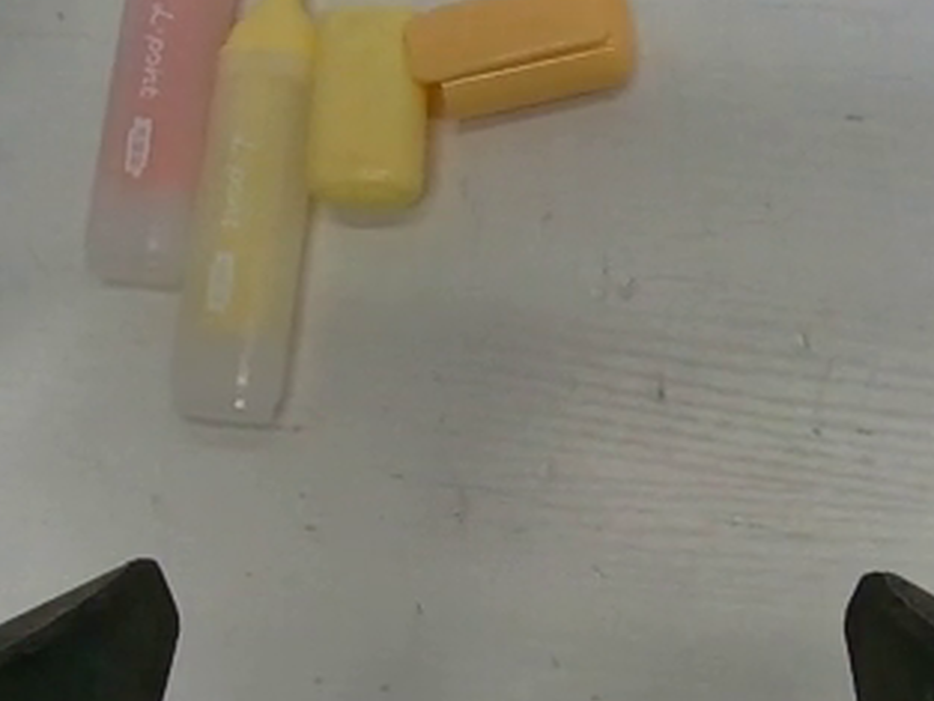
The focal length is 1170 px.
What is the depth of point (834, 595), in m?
0.227
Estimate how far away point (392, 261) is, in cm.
24.7
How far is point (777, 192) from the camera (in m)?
0.237
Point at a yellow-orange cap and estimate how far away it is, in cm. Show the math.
Pixel: (559, 37)
Edge pixels: (410, 73), (631, 23)
Span in the image = sqrt((631 - 410)**2 + (73 - 23)**2) = 227 px
True span ~ 4.5 cm
Distance = focal length * true span / span in the image = 1170 * 4.5 / 227 = 23.2 cm
